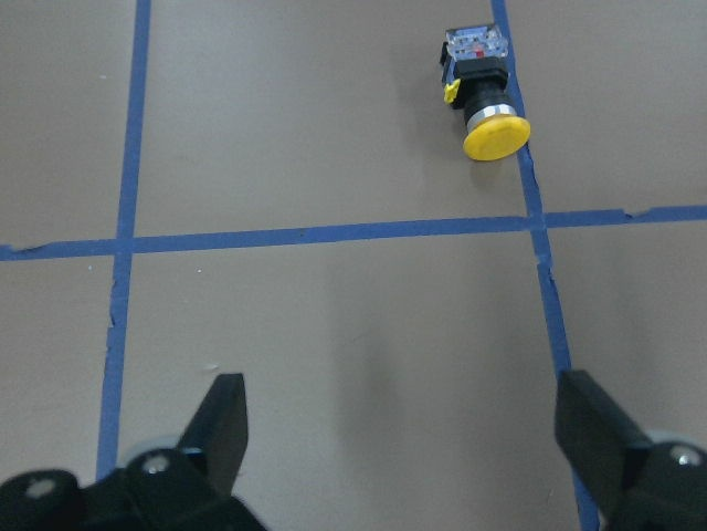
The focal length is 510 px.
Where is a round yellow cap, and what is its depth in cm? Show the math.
Location: (499, 135)
Endpoints: (466, 152), (527, 121)
Size in the image = √((527 − 466)² + (152 − 121)²) = 68 px
Physical size ≈ 3.7 cm
Depth = focal length × physical size ÷ size in the image = 510 × 3.7 ÷ 68 = 27.8 cm
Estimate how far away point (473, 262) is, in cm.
29.0
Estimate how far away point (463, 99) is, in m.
0.307
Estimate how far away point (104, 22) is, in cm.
34.7
